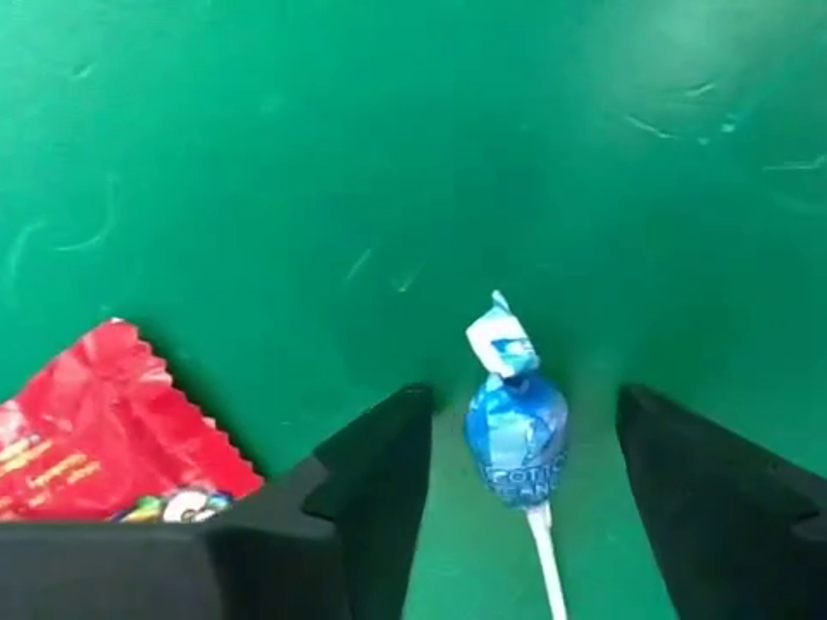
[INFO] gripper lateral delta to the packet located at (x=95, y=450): 88 mm to the left
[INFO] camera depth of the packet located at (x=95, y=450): 111 mm
